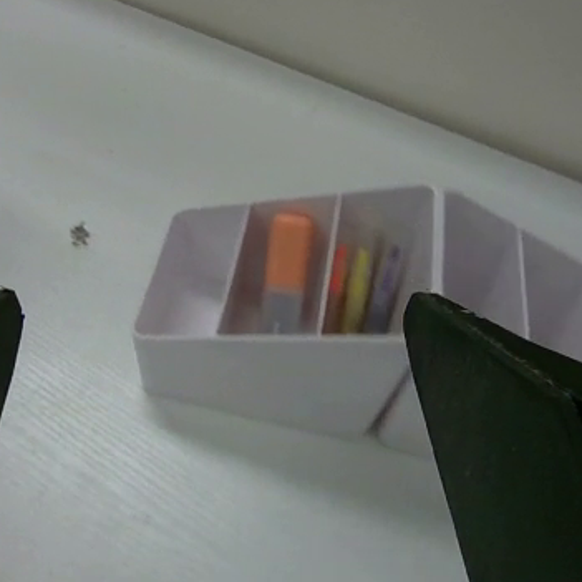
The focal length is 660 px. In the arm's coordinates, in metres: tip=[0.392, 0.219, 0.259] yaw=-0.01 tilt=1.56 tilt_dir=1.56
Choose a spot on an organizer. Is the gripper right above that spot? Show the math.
Organizer: pixel (334, 383)
Going straight down, the gripper lands at: (199, 568)
Error right in the picture ≈ 0.067 m
Error up in the picture ≈ 0.072 m
Picture right, in the arm's axes = (cos(yaw), sin(yaw)) = (cos(-0.01), sin(-0.01)) = (1.000, -0.010)
Picture up, in the arm's axes = (-sin(yaw), cos(yaw)) = (0.010, 1.000)
Move = error right × picture right + error up × picture up = 0.067 × (1.000, -0.010) + 0.072 × (0.010, 1.000) = (0.068, 0.071) m
New position = tip + move = (0.392, 0.219) + (0.068, 0.071) = (0.460, 0.290) m
Length of the move = √(0.068² + 0.071²) = 0.098 m
Lined up (within 0.02 m)? 0.098 ≥ 0.02, so no
